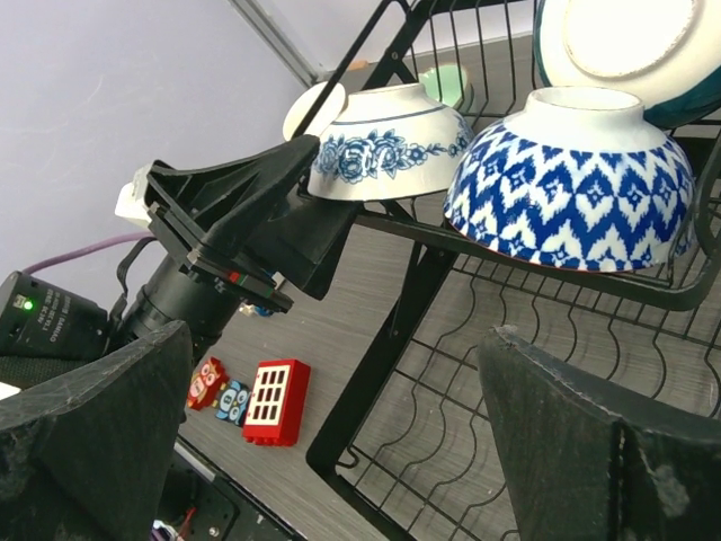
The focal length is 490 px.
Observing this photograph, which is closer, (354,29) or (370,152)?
(370,152)

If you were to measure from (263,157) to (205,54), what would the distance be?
71.1 cm

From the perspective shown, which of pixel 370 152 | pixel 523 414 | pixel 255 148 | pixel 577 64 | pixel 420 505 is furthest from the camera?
pixel 255 148

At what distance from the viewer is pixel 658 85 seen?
222 millimetres

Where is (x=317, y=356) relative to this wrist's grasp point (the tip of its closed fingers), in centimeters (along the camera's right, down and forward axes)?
(-4.8, 9.1, 47.3)

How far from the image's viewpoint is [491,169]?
0.21 meters

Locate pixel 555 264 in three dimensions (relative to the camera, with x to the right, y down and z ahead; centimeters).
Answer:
(7.3, -0.2, 18.4)

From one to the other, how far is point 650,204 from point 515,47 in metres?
0.59

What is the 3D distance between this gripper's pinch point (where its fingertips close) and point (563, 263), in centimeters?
9.3

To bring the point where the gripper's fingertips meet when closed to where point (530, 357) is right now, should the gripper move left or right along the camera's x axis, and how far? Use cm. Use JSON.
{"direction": "right", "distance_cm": 4.7}

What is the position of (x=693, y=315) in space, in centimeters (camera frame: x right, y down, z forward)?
(26.1, 3.5, 38.8)

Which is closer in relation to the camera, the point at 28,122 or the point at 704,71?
the point at 704,71

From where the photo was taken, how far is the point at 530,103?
0.712 ft

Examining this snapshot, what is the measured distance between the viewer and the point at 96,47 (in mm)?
737

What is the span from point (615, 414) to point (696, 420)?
12 millimetres

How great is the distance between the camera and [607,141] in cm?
18.6

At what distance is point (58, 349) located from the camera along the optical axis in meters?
0.26

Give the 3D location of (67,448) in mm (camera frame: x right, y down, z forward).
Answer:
(-49, 30, 79)

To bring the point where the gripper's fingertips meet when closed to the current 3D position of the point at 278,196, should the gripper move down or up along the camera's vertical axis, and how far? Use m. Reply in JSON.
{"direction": "up", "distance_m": 0.060}

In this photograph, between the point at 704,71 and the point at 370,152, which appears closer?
the point at 704,71

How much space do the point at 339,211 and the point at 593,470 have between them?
0.23m

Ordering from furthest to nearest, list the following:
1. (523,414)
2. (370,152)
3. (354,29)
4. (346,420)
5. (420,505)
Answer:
(354,29), (346,420), (420,505), (370,152), (523,414)

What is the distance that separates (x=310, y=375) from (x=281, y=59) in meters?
0.68

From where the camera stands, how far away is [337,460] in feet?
1.61

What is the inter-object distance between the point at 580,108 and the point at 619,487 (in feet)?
0.59

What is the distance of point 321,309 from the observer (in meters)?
0.66

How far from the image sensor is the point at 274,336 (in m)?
0.69
